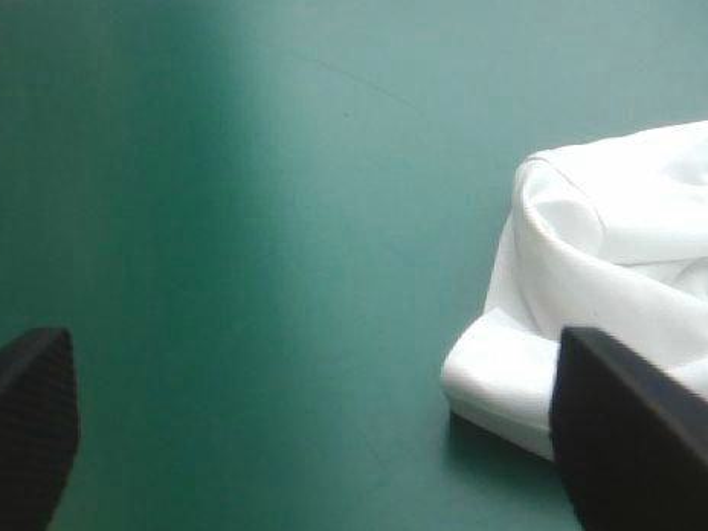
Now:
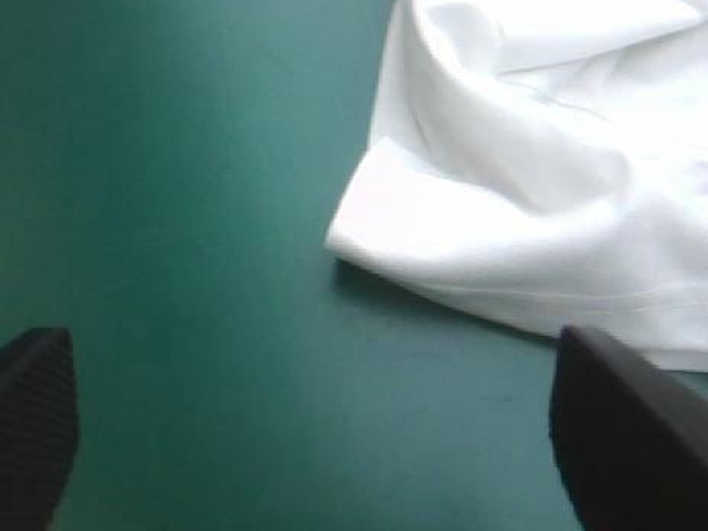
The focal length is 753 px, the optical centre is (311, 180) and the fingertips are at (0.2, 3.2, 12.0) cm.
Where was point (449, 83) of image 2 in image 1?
[557, 260]
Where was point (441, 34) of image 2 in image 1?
[548, 222]
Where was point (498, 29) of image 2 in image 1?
[599, 222]
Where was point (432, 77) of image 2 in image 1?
[542, 258]
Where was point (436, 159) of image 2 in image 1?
[544, 332]
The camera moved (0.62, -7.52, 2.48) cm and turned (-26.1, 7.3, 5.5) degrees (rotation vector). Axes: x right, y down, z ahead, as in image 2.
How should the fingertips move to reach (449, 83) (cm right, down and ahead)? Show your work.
In image 1: (557, 260)
Lens distortion: small
Without the rotation = (557, 260) rotated by (26.1, -7.3, -5.5) degrees = (455, -112)
Disparity in y = -112 − 83 = -195 px
Pixels from centre = -112 − 180 = -292 px
Depth = (focal length × move down − pixels from centre × move ahead) / disparity = (753 × (-7.52) − (-292) × 2.48) / (-195) = (-5662.56 − (-724.16)) / (-195) = -4938.4 / (-195) = 25.3 cm
Right of the camera = (x − centre x) × depth / focal length = (449 − 311) × 25.3 / 753 = 4.6 cm
Down from the camera = (y − centre y) × depth / focal length = (83 − 180) × 25.3 / 753 = -3.3 cm
From the fingertips = (right, down, depth) − fingertips = (4.6, -3.3, 25.3) − (0.2, 3.2, 12.0) = (4.4, -6.5, 13.3) cm
Between the fingers? no
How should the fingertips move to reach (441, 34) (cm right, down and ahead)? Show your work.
In image 1: (548, 222)
Lens distortion: small
Without the rotation = (548, 222) rotated by (26.1, -7.3, -5.5) degrees = (447, -154)
Disparity in y = -154 − 34 = -188 px
Pixels from centre = -154 − 180 = -334 px
Depth = (focal length × move down − pixels from centre × move ahead) / disparity = (753 × (-7.52) − (-334) × 2.48) / (-188) = (-5662.56 − (-828.32)) / (-188) = -4834.24 / (-188) = 25.7 cm
Right of the camera = (x − centre x) × depth / focal length = (441 − 311) × 25.7 / 753 = 4.4 cm
Down from the camera = (y − centre y) × depth / focal length = (34 − 180) × 25.7 / 753 = -5.0 cm
From the fingertips = (right, down, depth) − fingertips = (4.4, -5.0, 25.7) − (0.2, 3.2, 12.0) = (4.2, -8.2, 13.7) cm
Between the fingers? no
